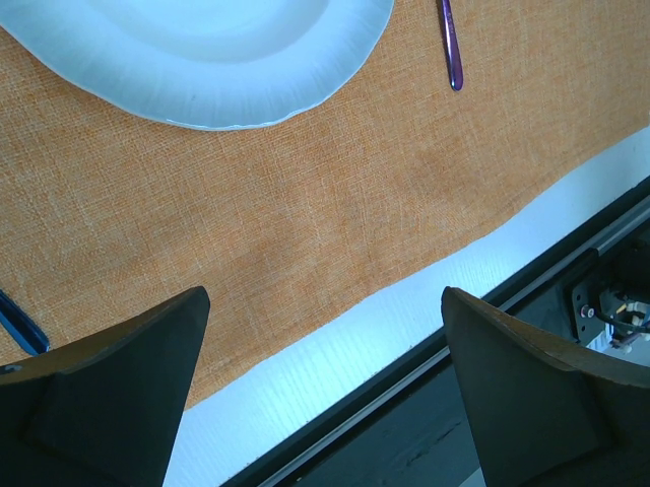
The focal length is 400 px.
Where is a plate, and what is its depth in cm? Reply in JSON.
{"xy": [206, 65], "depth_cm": 18.9}
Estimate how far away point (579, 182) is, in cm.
37.8
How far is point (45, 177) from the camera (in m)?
0.190
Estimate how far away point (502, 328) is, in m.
0.101
